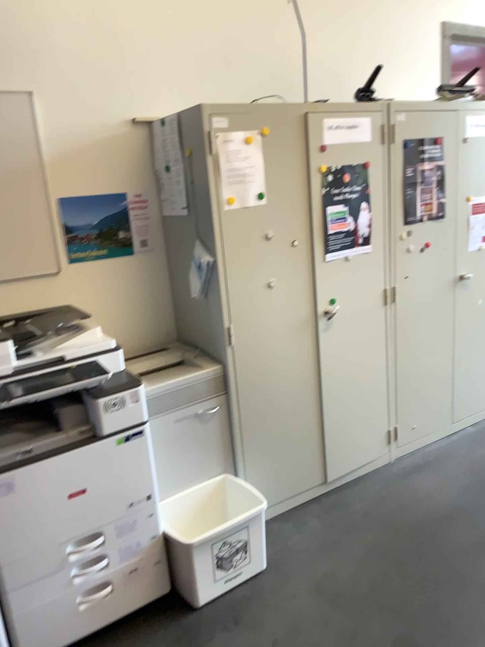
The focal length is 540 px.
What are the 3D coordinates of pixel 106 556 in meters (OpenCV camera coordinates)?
(-0.49, 0.87, 1.94)

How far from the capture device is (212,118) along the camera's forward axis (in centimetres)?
212

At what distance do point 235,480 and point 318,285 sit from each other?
0.97m

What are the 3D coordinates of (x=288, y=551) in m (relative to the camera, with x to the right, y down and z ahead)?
(0.20, 1.03, 2.36)

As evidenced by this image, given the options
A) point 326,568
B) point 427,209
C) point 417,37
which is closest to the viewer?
point 326,568

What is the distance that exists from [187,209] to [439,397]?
191 cm

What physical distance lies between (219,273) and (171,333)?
587 mm

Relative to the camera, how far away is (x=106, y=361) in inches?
79.2

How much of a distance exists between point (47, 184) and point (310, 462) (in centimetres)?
180

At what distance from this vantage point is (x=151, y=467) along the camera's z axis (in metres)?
2.18

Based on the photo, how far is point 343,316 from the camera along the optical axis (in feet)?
8.75

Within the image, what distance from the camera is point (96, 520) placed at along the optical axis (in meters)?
1.89

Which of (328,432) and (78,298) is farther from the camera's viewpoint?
(328,432)

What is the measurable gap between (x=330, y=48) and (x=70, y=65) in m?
1.51

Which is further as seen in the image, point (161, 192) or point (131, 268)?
point (131, 268)

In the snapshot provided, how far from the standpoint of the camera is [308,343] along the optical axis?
256 cm

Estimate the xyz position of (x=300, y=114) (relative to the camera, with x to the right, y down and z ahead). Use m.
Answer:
(0.26, -0.89, 2.35)

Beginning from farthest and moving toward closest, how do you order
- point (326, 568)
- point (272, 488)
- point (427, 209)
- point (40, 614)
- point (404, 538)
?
1. point (427, 209)
2. point (272, 488)
3. point (404, 538)
4. point (326, 568)
5. point (40, 614)

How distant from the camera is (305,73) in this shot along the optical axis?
2.94 meters

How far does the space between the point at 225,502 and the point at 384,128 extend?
1933mm

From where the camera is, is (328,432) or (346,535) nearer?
(346,535)

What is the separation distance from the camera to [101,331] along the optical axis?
2.51 m

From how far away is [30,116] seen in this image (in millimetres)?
2213
